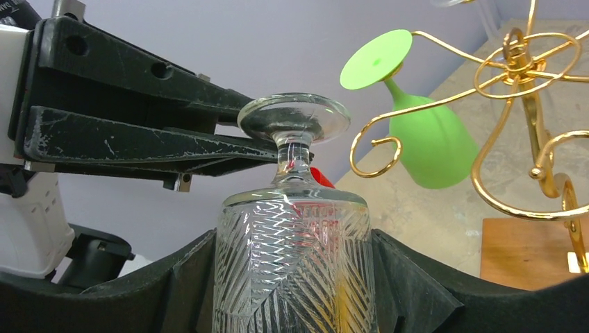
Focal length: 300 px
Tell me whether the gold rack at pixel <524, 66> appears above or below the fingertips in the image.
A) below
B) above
B
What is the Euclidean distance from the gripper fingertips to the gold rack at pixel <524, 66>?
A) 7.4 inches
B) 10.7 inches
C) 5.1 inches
A
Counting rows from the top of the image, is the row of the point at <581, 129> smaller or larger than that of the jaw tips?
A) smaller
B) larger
A
